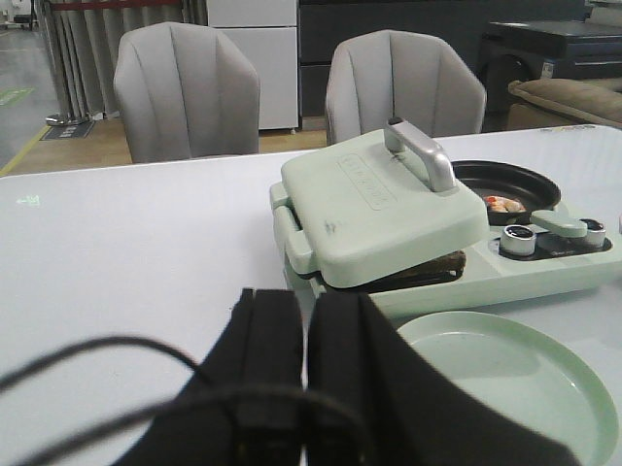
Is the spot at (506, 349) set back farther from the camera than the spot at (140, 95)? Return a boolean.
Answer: false
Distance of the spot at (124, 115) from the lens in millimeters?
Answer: 1534 mm
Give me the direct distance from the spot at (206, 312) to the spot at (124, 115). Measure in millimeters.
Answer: 1206 mm
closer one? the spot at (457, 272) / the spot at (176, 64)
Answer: the spot at (457, 272)
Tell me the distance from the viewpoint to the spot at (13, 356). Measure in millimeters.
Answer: 454 mm
